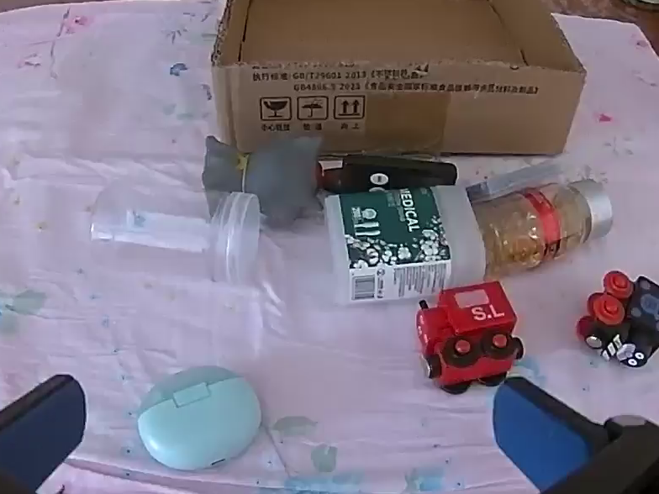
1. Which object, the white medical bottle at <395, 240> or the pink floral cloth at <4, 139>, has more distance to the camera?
The pink floral cloth.
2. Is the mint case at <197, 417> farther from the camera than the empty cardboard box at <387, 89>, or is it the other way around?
The empty cardboard box.
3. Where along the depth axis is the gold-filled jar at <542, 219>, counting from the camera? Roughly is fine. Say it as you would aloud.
Thirteen inches.
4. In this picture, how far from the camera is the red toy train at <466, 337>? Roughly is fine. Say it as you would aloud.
Twelve inches.
